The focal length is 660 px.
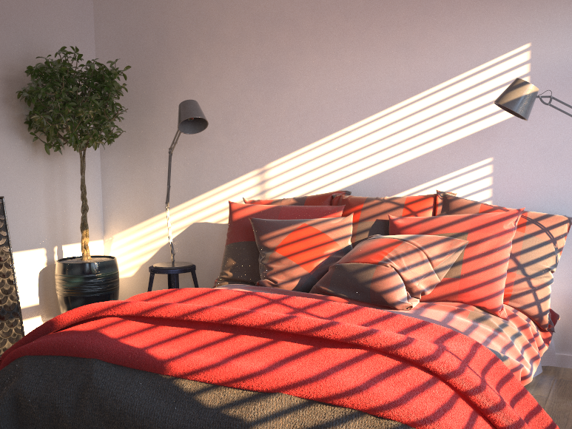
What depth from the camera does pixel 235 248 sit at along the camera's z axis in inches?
154

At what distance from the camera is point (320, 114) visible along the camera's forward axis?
439 centimetres

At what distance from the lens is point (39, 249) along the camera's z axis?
4802 millimetres

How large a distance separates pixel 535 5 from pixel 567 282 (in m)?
1.58

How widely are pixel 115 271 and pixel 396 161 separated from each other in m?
2.12

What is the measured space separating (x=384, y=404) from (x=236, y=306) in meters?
0.98

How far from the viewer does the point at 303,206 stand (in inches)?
158

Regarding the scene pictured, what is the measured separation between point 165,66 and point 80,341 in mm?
2906

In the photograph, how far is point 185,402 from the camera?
2210mm

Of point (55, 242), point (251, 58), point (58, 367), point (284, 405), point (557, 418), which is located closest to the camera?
point (284, 405)

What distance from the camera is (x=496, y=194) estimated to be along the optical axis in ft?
12.8

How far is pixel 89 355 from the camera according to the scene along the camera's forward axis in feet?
8.12

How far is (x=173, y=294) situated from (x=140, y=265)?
7.54ft

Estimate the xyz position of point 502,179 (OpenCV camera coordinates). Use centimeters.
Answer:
(128, -21, 387)

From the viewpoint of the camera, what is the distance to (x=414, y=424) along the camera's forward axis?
1.88 metres

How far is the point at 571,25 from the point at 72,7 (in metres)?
3.53

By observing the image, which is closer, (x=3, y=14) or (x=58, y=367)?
(x=58, y=367)

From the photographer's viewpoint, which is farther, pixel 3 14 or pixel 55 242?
pixel 55 242

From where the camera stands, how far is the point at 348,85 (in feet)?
14.1

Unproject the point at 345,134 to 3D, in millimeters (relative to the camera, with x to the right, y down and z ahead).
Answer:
(389, -521, 4322)

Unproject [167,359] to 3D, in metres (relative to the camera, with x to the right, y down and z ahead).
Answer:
(-0.42, 0.52, 2.32)

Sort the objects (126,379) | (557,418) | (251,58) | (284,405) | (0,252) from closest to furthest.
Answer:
(284,405) → (126,379) → (557,418) → (0,252) → (251,58)

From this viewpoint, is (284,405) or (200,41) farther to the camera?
(200,41)
